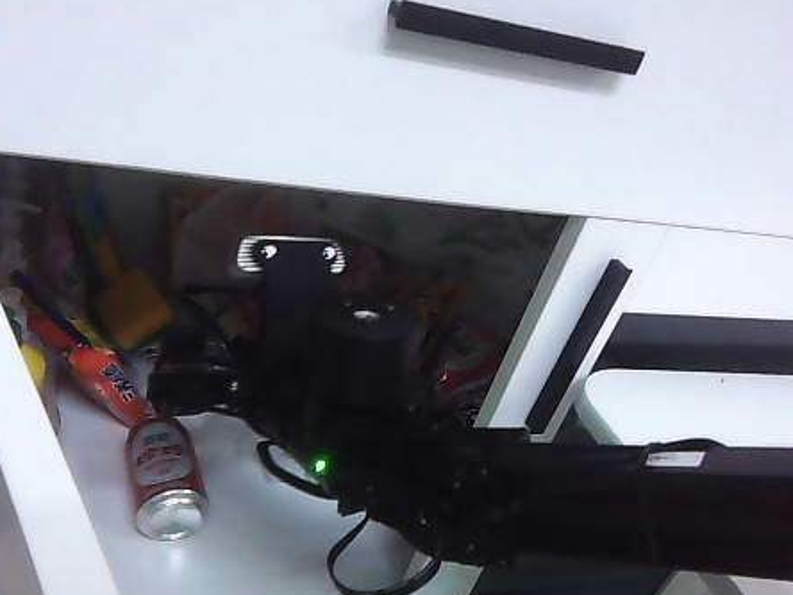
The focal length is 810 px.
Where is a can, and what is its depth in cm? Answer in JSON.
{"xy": [170, 501], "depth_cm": 71.0}
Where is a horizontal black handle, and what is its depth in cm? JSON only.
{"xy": [413, 15], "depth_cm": 38.7}
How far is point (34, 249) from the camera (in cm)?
85.6
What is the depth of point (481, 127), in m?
0.453
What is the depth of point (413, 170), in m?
0.458
